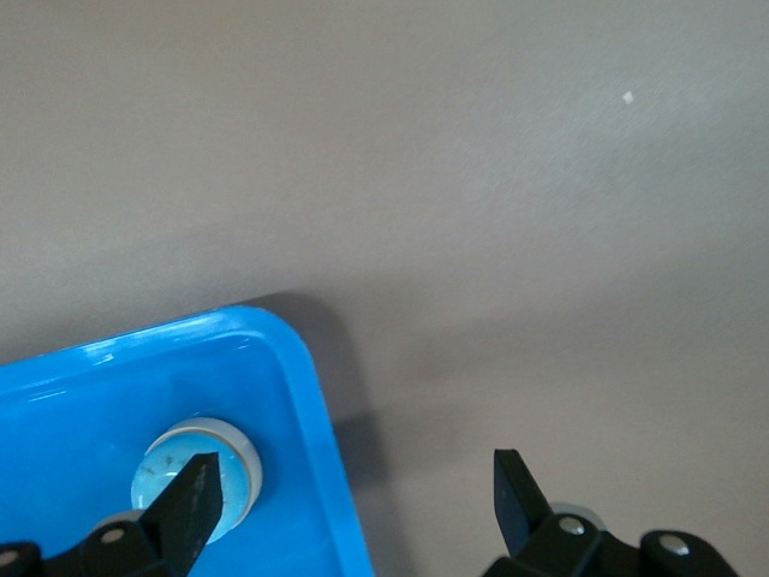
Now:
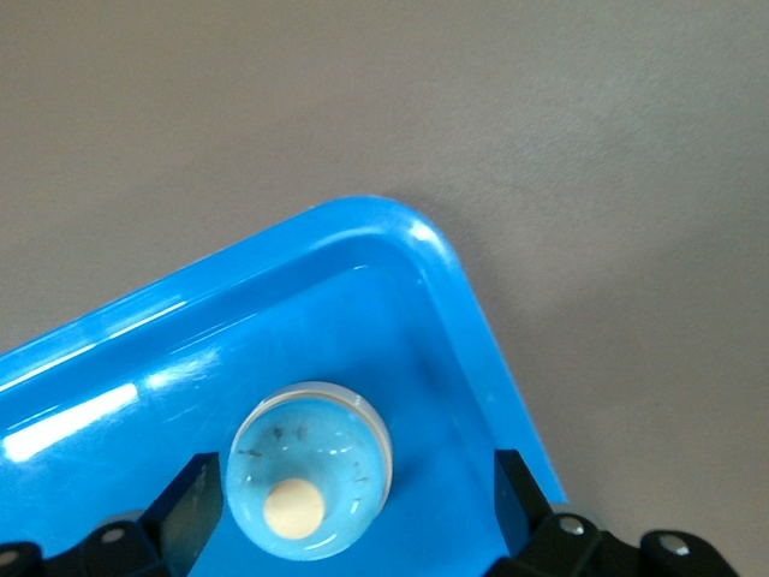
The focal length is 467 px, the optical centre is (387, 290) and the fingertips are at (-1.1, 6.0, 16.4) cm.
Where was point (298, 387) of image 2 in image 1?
[195, 423]
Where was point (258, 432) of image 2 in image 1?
[157, 456]
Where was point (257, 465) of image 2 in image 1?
[150, 482]
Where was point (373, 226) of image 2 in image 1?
[255, 331]
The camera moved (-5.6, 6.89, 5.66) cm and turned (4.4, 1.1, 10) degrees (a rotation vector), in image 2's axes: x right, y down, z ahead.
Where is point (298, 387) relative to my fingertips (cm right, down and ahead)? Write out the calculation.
Match in image 1: (195, 423)
Lens distortion: small
With the camera's turn undone = (195, 423) rotated by (-4.4, -1.1, -10) degrees = (209, 497)
Disparity in y = 497 - 387 = 110 px
Pixels from centre = 497 - 290 = 207 px
Depth = (focal length * move down - pixels from centre * move ahead) / disparity = (467 * 6.89 - 207 * 5.66) / 110 = (3217.63 - 1171.62) / 110 = 2046.01 / 110 = 18.6 cm
Right of the camera = (x - centre x) * depth / focal length = (298 - 387) * 18.6 / 467 = -3.5 cm
Down from the camera = (y - centre y) * depth / focal length = (387 - 290) * 18.6 / 467 = 3.9 cm
Offset = (right, down, depth) - fingertips = (-3.5, 3.9, 18.6) - (-1.1, 6.0, 16.4) = (-2.4, -2.1, 2.2) cm
Is that point where the fingertips would close? no
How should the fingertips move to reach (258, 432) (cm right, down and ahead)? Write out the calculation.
Match in image 1: (157, 456)
Lens distortion: small
With the camera's turn undone = (157, 456) rotated by (-4.4, -1.1, -10) degrees = (175, 540)
Disparity in y = 540 - 432 = 108 px
Pixels from centre = 540 - 290 = 250 px
Depth = (focal length * move down - pixels from centre * move ahead) / disparity = (467 * 6.89 - 250 * 5.66) / 108 = (3217.63 - 1415) / 108 = 1802.63 / 108 = 16.7 cm
Right of the camera = (x - centre x) * depth / focal length = (258 - 387) * 16.7 / 467 = -4.6 cm
Down from the camera = (y - centre y) * depth / focal length = (432 - 290) * 16.7 / 467 = 5.1 cm
Offset = (right, down, depth) - fingertips = (-4.6, 5.1, 16.7) - (-1.1, 6.0, 16.4) = (-3.5, -0.9, 0.3) cm
Is that point where the fingertips would close? maybe
